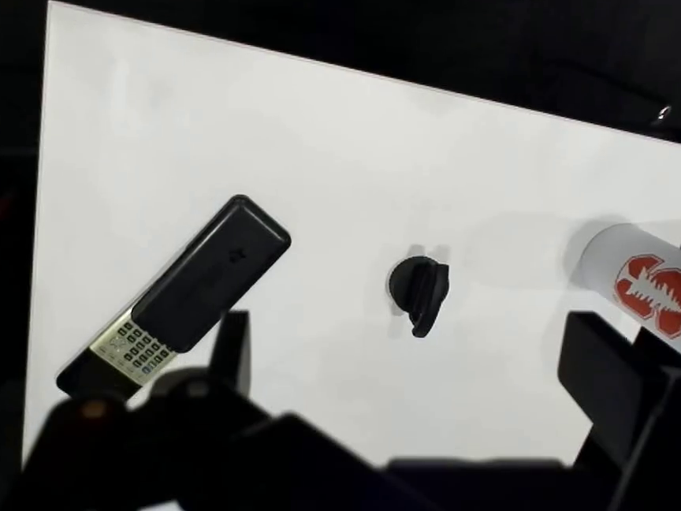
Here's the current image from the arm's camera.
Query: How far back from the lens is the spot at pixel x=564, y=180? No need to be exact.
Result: 70 cm.
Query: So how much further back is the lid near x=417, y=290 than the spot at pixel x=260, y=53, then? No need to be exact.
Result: 9 cm.
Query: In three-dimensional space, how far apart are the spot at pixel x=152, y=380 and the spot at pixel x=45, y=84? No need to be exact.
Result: 35 cm.
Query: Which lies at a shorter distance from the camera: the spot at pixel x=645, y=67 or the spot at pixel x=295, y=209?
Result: The spot at pixel x=295, y=209.
